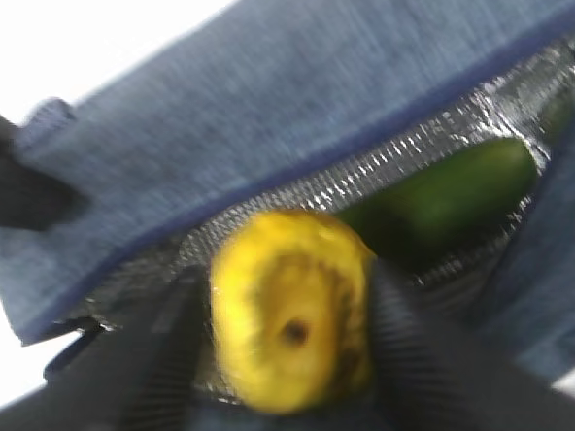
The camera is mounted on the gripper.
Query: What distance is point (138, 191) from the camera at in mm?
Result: About 160 millimeters.
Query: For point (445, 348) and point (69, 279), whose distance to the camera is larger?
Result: Point (69, 279).
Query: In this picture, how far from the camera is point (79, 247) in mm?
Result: About 177 millimeters.
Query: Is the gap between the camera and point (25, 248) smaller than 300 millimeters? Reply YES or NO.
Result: YES.
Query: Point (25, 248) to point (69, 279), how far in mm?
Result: About 19 millimeters.
